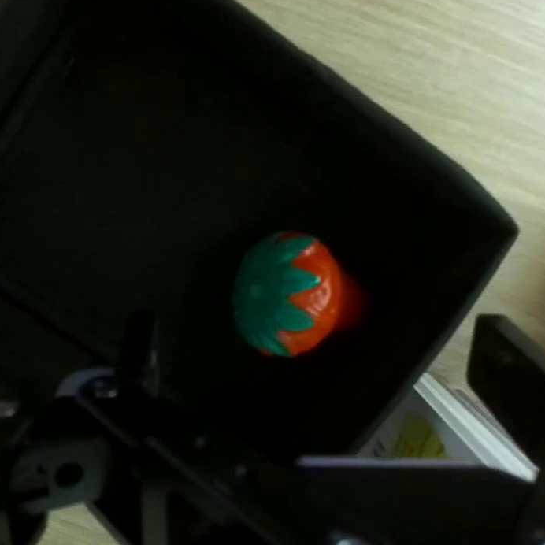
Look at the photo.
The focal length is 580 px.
The strawberry plush width? (Unit: cm) Leave out the unit. 4.5
